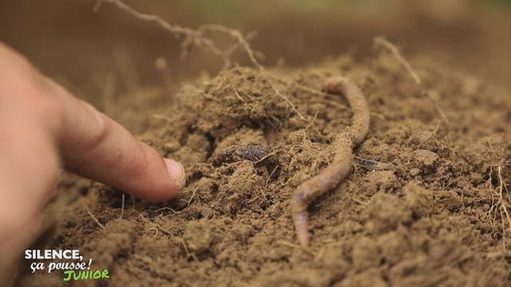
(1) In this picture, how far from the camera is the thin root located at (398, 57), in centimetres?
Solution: 29.4 centimetres, roughly.
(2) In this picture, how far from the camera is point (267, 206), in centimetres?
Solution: 24.1 centimetres, roughly.
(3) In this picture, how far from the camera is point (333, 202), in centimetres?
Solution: 23.3 centimetres, roughly.
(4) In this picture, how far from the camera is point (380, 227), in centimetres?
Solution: 22.1 centimetres, roughly.
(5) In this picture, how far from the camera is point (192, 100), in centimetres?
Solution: 27.1 centimetres, roughly.
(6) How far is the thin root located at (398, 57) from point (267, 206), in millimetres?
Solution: I get 87 millimetres.
